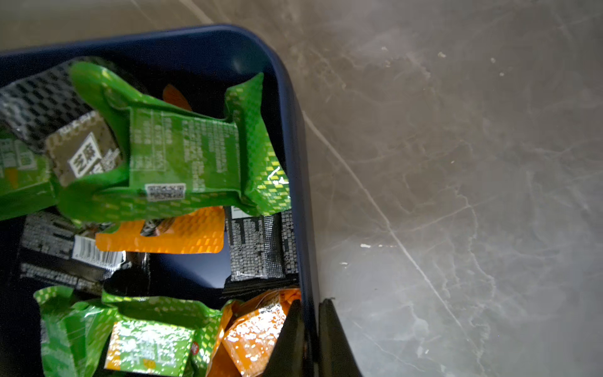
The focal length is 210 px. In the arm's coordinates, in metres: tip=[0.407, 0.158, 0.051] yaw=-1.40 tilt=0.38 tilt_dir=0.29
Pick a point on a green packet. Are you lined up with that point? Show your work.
Green packet: at (198, 161)
Where the gripper would land: (308, 265)
Error right in the image ~ -0.047 m
Error up in the image ~ 0.061 m
Image right, in the arm's axes = (cos(yaw), sin(yaw)) = (cos(-1.40), sin(-1.40)) = (0.170, -0.985)
Image up, in the arm's axes = (-sin(yaw), cos(yaw)) = (0.985, 0.170)
Move = error right * image right + error up * image up = -0.047 * (0.170, -0.985) + 0.061 * (0.985, 0.170) = (0.052, 0.057) m
Target = tip + move = (0.407, 0.158) + (0.052, 0.057) = (0.459, 0.215) m
Length of the move = sqrt(0.052**2 + 0.057**2) = 0.077 m
Lined up (within 0.02 m)? 0.077 >= 0.02, so no
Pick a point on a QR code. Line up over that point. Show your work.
QR code: at (160, 191)
Where the gripper would land: (308, 265)
Error right in the image ~ -0.061 m
Error up in the image ~ 0.049 m
Image right, in the arm's axes = (cos(yaw), sin(yaw)) = (cos(-1.40), sin(-1.40)) = (0.170, -0.985)
Image up, in the arm's axes = (-sin(yaw), cos(yaw)) = (0.985, 0.170)
Move = error right * image right + error up * image up = -0.061 * (0.170, -0.985) + 0.049 * (0.985, 0.170) = (0.038, 0.068) m
Target = tip + move = (0.407, 0.158) + (0.038, 0.068) = (0.445, 0.226) m
Length of the move = sqrt(0.038**2 + 0.068**2) = 0.078 m
Lined up before moving (within 0.02 m)? 0.078 >= 0.02, so no
